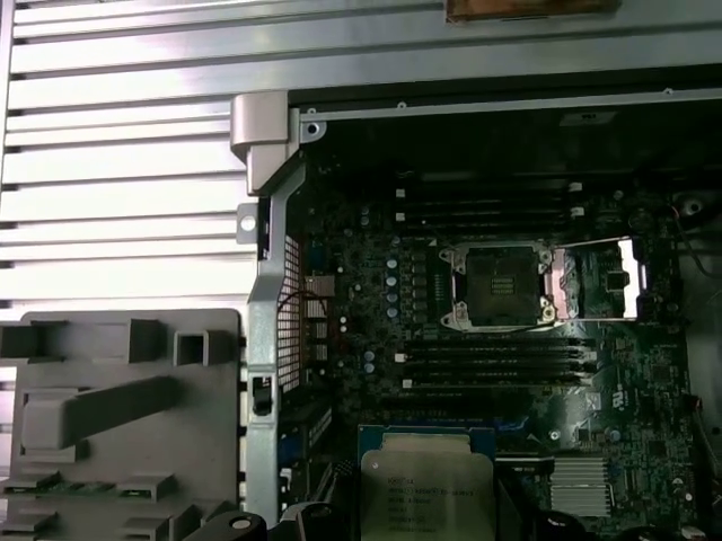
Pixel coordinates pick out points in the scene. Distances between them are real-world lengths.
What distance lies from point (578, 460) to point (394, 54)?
1.280 ft

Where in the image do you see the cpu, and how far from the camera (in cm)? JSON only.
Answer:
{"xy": [425, 491], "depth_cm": 13.2}

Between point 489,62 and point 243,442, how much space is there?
0.416 metres

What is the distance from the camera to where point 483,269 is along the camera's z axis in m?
0.370

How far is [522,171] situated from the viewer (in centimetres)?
36.8

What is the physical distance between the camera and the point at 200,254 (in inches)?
16.63

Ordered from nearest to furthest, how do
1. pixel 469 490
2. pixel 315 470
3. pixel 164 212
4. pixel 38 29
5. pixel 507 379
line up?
pixel 469 490 < pixel 315 470 < pixel 507 379 < pixel 164 212 < pixel 38 29

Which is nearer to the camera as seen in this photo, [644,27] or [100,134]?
[644,27]

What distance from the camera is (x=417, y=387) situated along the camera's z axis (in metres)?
0.365

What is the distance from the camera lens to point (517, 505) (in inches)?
4.44

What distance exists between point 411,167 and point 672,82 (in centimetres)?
17.2

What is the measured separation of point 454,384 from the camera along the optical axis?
0.364 meters

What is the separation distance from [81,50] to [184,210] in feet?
0.696

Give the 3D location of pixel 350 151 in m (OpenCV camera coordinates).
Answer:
(-0.008, -0.084, 0.303)

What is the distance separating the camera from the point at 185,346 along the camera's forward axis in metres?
0.375

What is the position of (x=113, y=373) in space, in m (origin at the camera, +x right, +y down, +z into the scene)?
(-0.230, 0.091, 0.411)

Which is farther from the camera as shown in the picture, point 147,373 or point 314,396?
point 147,373

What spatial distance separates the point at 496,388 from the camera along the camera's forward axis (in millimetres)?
361
